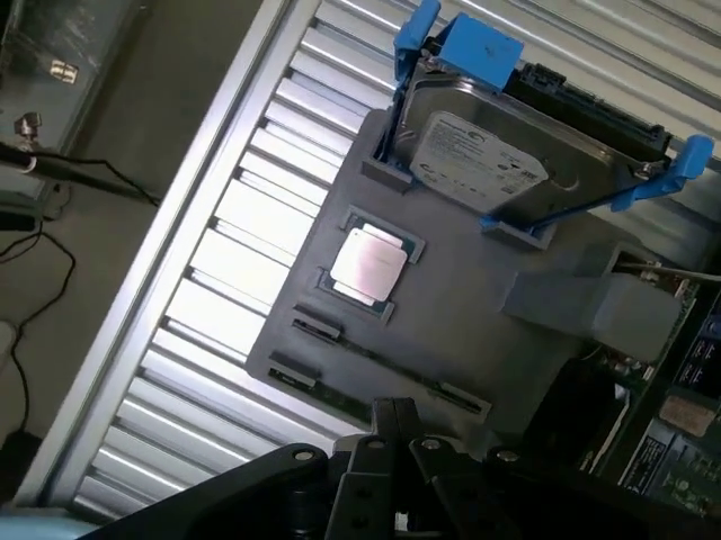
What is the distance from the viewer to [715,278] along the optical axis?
8.34 inches

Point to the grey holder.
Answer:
[473, 304]

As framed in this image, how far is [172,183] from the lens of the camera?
31.5 centimetres

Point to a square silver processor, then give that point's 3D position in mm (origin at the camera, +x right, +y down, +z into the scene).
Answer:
[366,264], at (5, -7, 295)

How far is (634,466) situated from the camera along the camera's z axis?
11.81 inches

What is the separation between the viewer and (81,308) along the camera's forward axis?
1.152 metres

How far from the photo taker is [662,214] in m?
0.318

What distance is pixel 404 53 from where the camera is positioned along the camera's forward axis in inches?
6.40

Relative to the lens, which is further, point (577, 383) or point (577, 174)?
point (577, 383)

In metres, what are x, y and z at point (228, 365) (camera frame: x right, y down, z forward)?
(-0.094, 0.065, 0.318)

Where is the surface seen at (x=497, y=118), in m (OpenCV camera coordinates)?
(0.054, -0.061, 0.173)

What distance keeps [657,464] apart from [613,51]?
293mm

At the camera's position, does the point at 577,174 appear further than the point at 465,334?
No

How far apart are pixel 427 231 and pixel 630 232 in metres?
0.149

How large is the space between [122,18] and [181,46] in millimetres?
142

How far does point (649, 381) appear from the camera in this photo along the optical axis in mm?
233

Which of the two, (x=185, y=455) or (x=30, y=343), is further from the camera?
(x=30, y=343)

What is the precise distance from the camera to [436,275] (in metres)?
0.309

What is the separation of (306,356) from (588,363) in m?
0.180

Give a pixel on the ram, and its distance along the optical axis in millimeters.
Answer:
(389, 362), 308 millimeters
